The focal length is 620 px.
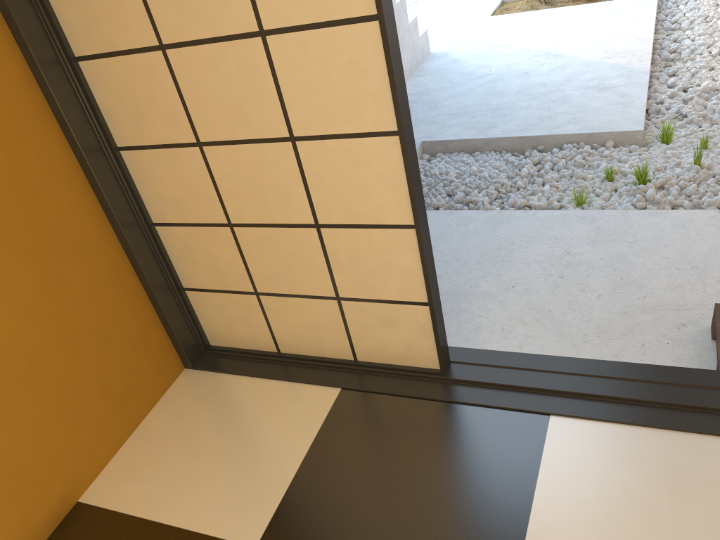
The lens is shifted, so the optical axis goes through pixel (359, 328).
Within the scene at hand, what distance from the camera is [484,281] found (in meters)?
2.55

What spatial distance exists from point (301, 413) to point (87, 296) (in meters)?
0.74

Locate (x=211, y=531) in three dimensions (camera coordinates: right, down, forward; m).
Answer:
(-0.40, 0.56, 1.70)

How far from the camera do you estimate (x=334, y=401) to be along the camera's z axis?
1997 mm

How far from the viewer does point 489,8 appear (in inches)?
225

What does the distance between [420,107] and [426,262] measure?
2724 mm

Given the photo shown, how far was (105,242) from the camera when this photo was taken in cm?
191

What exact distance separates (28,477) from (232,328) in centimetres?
79

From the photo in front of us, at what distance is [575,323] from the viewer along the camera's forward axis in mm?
2242

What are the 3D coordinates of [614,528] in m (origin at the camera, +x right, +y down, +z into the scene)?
(0.60, 0.47, 1.46)

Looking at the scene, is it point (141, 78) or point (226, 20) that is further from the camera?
point (141, 78)

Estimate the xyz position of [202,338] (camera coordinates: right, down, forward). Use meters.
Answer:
(-0.58, 0.04, 2.29)

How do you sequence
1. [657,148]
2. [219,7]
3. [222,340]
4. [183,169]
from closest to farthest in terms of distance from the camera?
[219,7] < [183,169] < [222,340] < [657,148]

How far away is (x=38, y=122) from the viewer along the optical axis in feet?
5.49

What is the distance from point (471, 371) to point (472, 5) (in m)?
5.19

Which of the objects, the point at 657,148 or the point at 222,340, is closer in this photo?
the point at 222,340

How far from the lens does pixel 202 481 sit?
1.85 m

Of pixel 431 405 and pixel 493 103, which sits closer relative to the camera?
pixel 431 405

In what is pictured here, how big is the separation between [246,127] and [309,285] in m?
0.51

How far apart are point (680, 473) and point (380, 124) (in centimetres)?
113

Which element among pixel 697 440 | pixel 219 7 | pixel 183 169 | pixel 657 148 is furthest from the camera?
pixel 657 148

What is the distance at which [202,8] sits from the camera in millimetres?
1469

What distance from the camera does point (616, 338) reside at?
7.01ft
